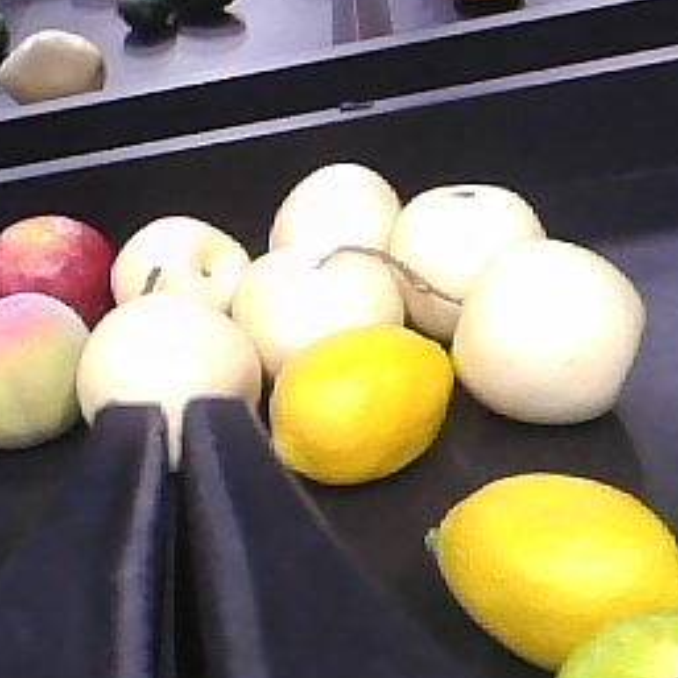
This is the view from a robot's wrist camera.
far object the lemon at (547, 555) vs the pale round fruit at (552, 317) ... the pale round fruit
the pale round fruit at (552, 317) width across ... 7.2 centimeters
